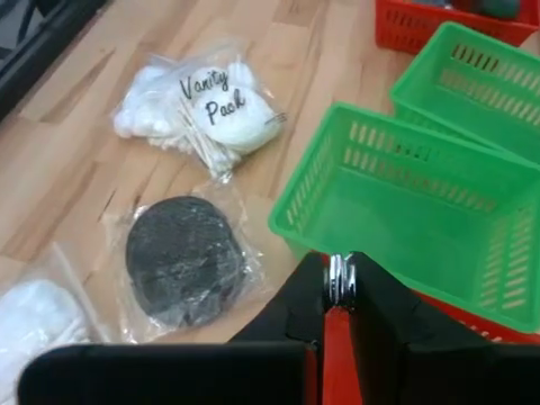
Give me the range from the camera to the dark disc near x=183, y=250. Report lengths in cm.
roughly 25.6 cm

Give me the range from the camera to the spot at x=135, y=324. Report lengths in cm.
roughly 23.8 cm

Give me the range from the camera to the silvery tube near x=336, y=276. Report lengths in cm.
roughly 8.8 cm

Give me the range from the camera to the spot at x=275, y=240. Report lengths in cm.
roughly 26.6 cm

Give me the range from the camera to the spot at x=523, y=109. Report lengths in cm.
roughly 30.2 cm

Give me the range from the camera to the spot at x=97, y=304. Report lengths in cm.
roughly 24.9 cm

